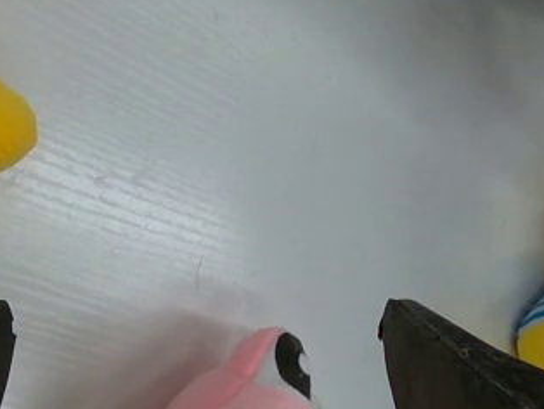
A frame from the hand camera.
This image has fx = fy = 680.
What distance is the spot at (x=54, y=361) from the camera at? ~10.1 inches
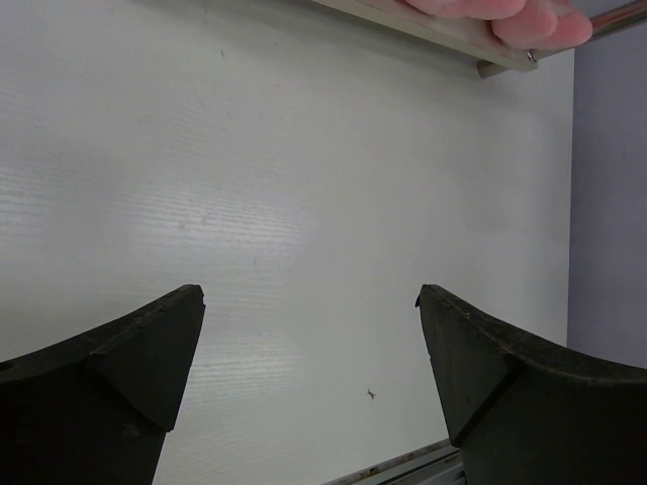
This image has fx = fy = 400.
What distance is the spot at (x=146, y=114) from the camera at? ~9.8 inches
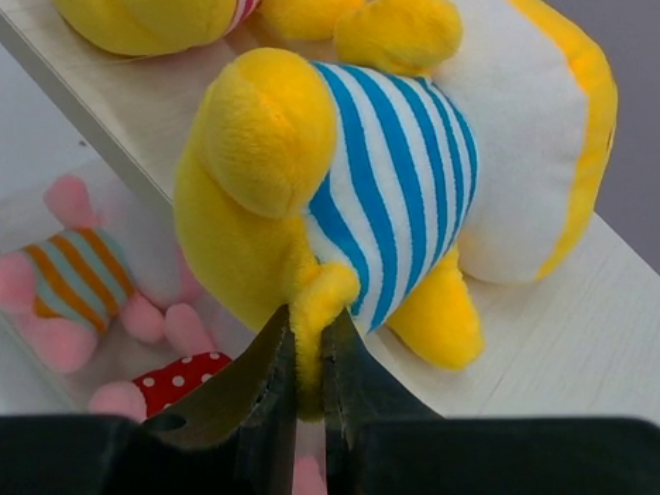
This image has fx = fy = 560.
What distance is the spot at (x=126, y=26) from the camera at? ~7.4 inches
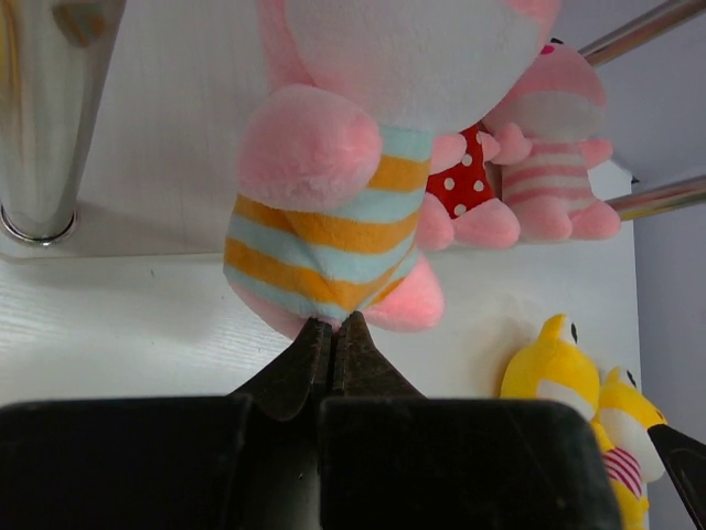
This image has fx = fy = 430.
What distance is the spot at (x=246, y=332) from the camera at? ~12.3 inches
